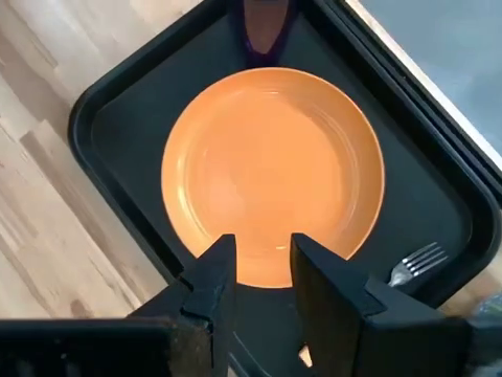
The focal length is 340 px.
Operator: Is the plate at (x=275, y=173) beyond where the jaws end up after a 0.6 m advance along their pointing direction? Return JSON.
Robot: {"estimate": false}
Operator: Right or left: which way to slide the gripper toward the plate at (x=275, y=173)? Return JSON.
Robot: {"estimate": "right"}
